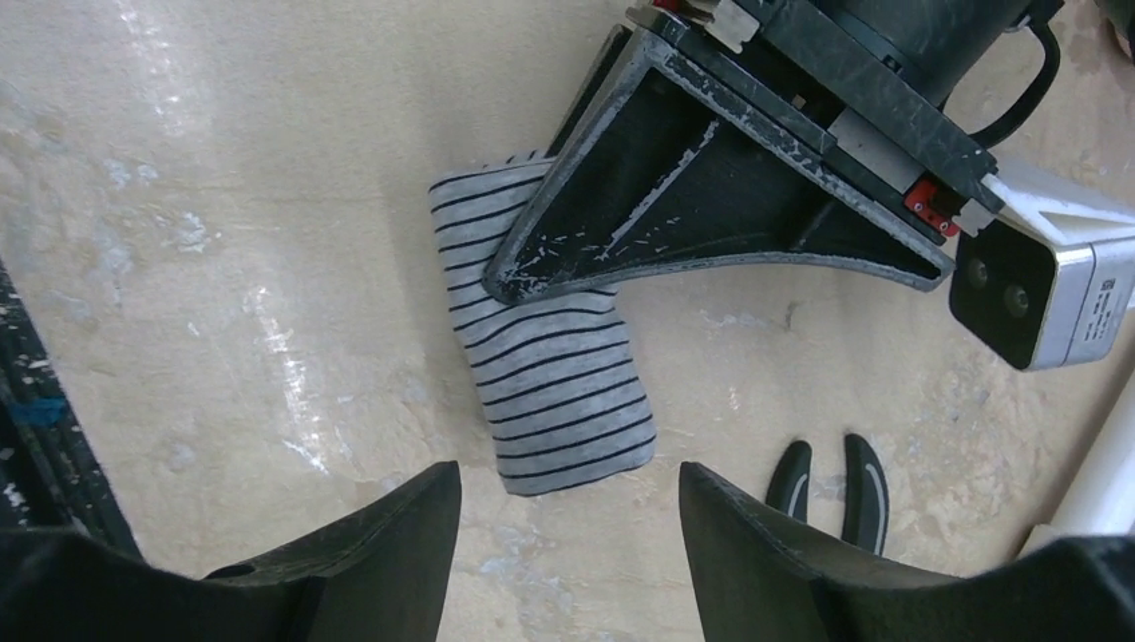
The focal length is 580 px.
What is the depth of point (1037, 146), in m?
0.249
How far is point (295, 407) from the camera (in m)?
0.202
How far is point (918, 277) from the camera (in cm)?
15.3
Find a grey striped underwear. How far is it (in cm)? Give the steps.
Position in the image: (562, 388)
Opposite edges: (462, 346), (615, 300)
Apparent size = sqrt((615 - 462)^2 + (346 - 300)^2) = 160 px
Physical size ≈ 4.8 cm
Distance = focal length * physical size / apparent size = 580 * 4.8 / 160 = 17.4 cm
